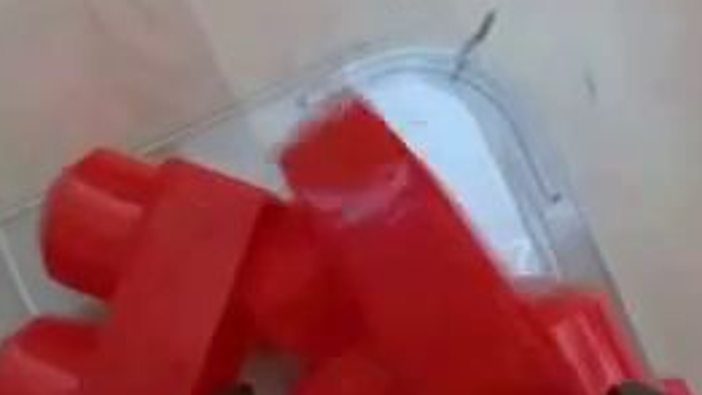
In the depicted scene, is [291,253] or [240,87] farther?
[240,87]

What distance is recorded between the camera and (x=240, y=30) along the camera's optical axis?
0.594ft

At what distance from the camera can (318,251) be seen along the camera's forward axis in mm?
136

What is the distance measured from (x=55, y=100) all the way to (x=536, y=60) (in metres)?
0.099

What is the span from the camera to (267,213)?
0.141 m

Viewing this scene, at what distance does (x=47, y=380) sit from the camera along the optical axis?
0.145 metres

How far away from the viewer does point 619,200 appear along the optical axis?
0.588ft

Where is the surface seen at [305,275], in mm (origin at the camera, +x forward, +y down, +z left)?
(138, 13, 7)

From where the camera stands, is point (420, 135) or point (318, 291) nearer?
point (318, 291)

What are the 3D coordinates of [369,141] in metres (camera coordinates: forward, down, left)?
(0.135, -0.008, -0.003)

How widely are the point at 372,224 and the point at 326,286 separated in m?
0.013

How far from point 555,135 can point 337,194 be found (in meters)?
0.065

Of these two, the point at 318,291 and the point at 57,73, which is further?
the point at 57,73

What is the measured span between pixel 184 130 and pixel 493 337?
0.083 meters

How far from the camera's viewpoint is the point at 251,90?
181 millimetres

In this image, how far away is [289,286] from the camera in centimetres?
13.9

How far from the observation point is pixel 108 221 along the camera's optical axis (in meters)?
0.145

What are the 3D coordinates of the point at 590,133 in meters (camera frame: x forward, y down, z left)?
(0.180, -0.013, -0.049)

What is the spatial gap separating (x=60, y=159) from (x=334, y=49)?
6.1cm

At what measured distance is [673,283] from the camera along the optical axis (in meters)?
0.179
